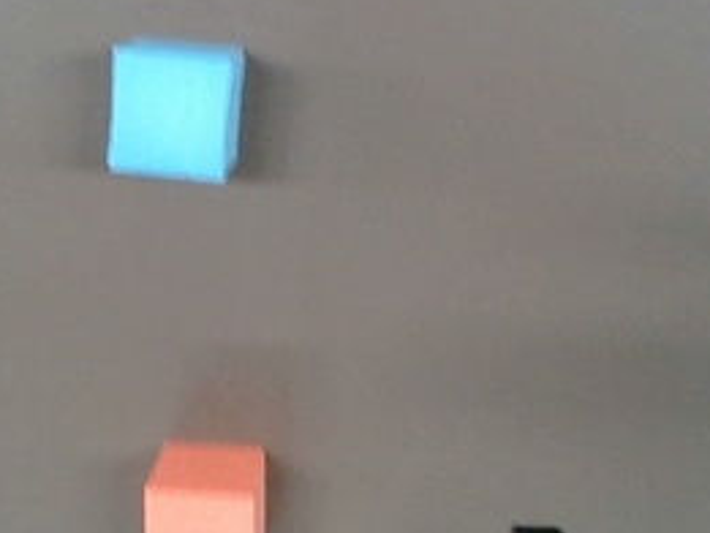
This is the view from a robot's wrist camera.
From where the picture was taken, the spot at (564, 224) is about 59 cm away.
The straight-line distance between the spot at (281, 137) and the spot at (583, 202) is 17 cm.
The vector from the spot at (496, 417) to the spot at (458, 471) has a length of 4 cm.
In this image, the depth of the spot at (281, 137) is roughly 58 cm.
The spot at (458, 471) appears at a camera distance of 64 cm.
